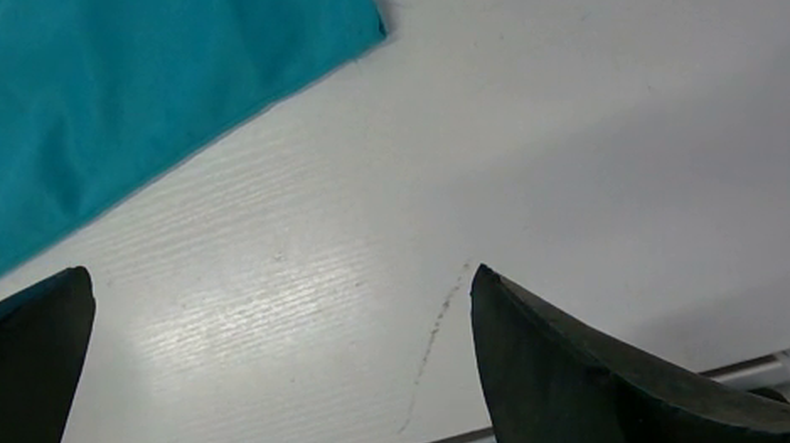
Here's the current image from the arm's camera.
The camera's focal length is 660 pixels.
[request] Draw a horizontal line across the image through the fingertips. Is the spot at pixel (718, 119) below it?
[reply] no
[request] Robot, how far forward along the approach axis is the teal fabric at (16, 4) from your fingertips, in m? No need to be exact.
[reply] 0.22
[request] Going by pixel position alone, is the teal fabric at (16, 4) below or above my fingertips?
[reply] above
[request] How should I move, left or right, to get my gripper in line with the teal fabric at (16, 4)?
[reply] left
